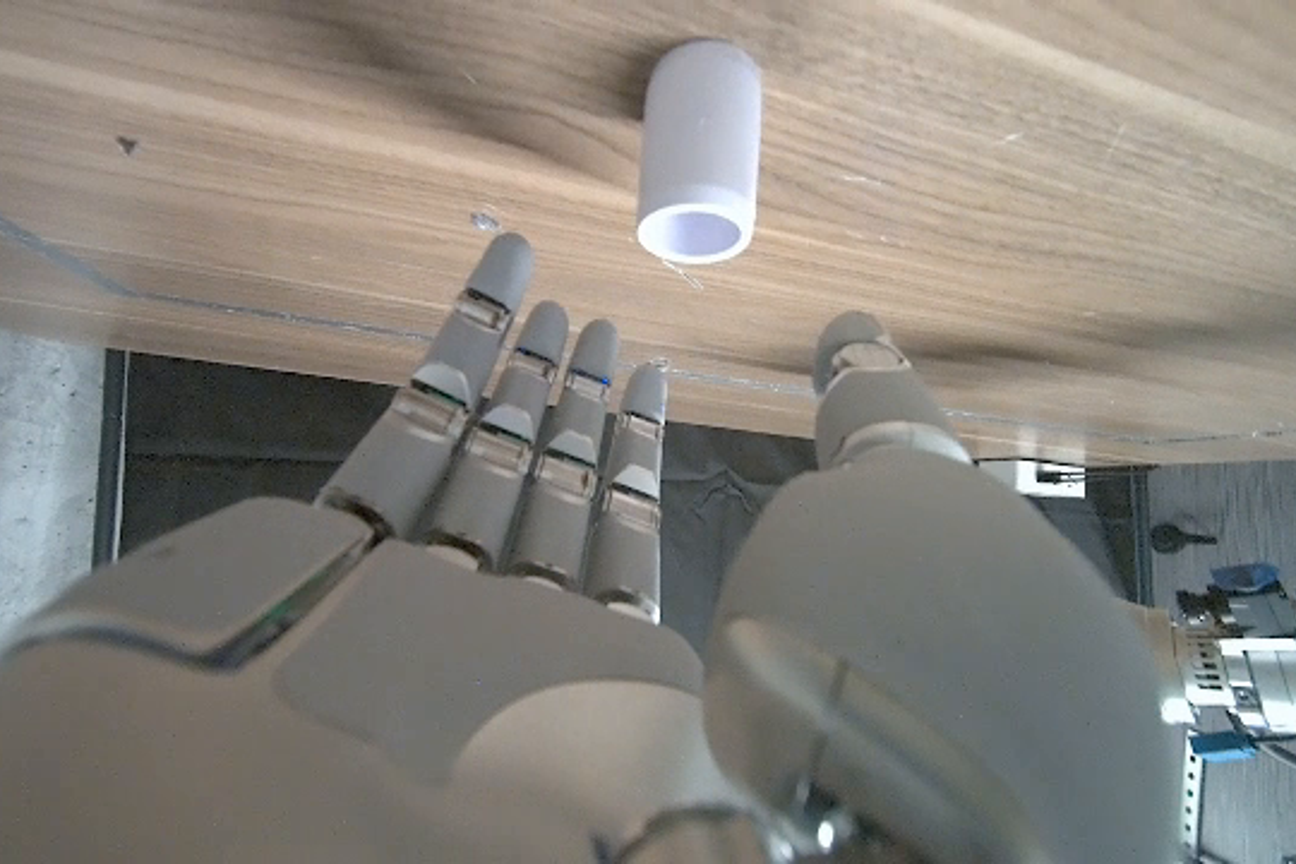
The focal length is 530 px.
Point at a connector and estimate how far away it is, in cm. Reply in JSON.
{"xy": [699, 150], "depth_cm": 13.6}
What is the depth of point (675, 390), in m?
0.566
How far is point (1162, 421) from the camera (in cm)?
51.2
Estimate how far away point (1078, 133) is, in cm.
16.2
